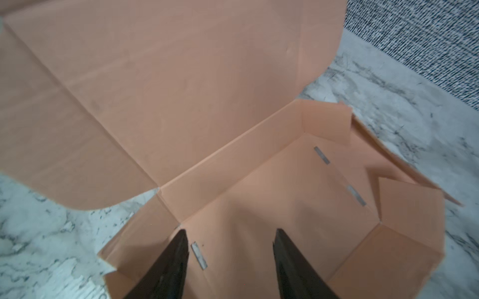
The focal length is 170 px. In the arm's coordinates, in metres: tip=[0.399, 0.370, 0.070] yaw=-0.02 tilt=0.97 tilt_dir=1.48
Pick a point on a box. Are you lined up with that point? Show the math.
Box: pixel (148, 91)
Going straight down, the gripper lands at: (227, 241)
Gap right in the picture: about -0.046 m
Gap up in the picture: about 0.057 m
Picture right, in the arm's axes = (cos(yaw), sin(yaw)) = (cos(-0.02), sin(-0.02)) = (1.000, -0.020)
Picture up, in the arm's axes = (-sin(yaw), cos(yaw)) = (0.020, 1.000)
Move = gap right * picture right + gap up * picture up = -0.046 * (1.000, -0.020) + 0.057 * (0.020, 1.000) = (-0.045, 0.058) m
Target = tip + move = (0.399, 0.370) + (-0.045, 0.058) = (0.354, 0.428) m
Distance to move = sqrt((-0.045)^2 + 0.058^2) = 0.073 m
Lined up (within 0.02 m)? 0.073 >= 0.02, so no
